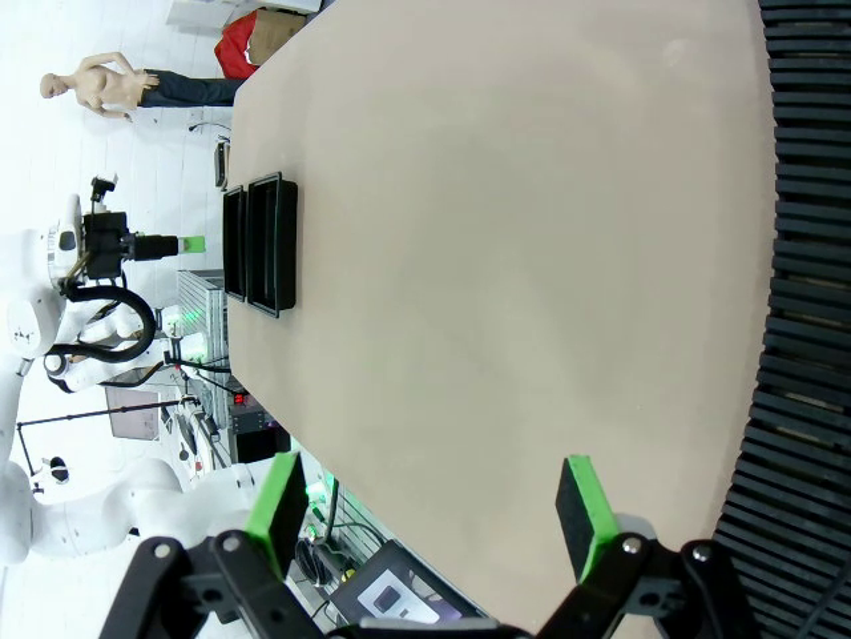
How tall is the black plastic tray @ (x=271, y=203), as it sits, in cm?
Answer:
Around 2.7 cm
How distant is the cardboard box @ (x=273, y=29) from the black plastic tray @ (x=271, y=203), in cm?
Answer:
Around 269.4 cm
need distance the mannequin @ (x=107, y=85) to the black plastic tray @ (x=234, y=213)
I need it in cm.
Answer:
Around 251.4 cm
